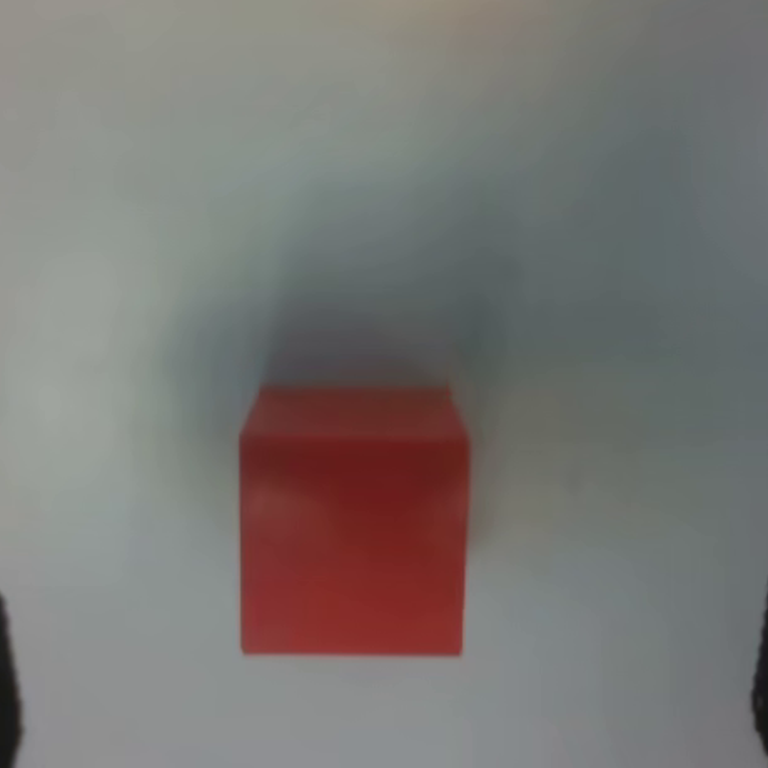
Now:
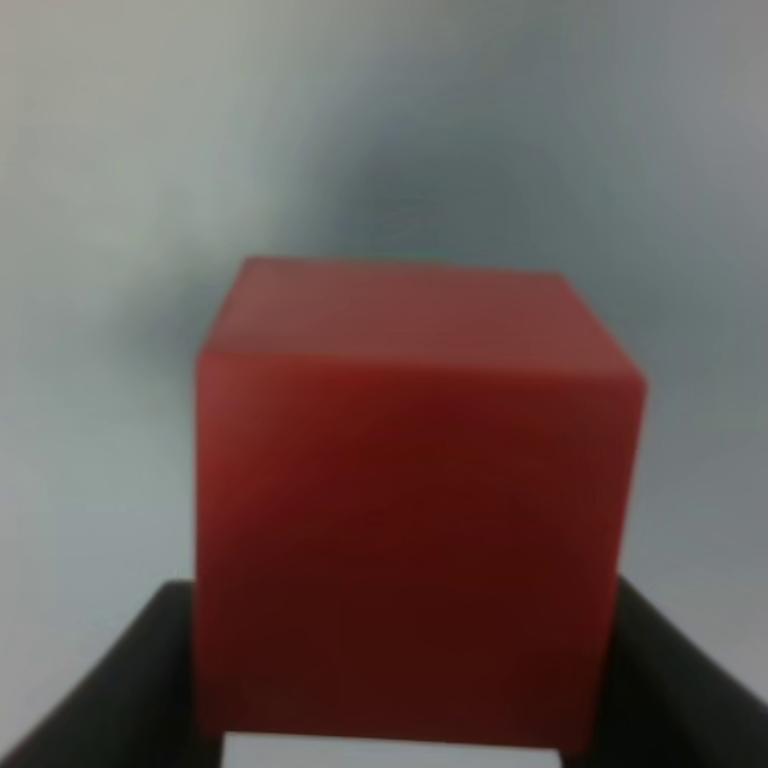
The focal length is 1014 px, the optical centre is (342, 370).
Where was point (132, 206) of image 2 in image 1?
out of view
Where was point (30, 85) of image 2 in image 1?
out of view
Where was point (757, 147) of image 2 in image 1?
out of view
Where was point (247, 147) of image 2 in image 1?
out of view
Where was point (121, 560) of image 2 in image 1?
out of view
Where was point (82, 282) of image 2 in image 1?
out of view
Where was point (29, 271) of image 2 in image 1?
out of view
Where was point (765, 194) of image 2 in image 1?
out of view
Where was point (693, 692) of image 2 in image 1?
on the gripper
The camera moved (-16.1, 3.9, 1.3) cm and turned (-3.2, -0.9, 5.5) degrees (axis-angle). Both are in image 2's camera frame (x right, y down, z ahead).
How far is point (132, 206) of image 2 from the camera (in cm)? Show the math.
Match in image 1: out of view, so can't triangulate
Depth ≈ 20.0 cm
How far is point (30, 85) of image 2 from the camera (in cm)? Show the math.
Match in image 1: out of view, so can't triangulate
Depth ≈ 19.6 cm
